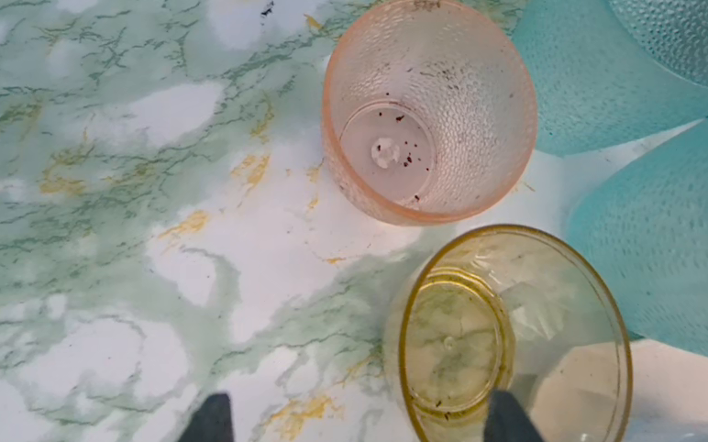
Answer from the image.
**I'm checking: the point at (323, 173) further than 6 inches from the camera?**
yes

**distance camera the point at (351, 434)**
around 26.6 centimeters

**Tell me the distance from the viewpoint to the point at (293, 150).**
around 27.4 centimeters

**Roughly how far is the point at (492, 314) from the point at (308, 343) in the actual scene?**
around 7.9 centimeters

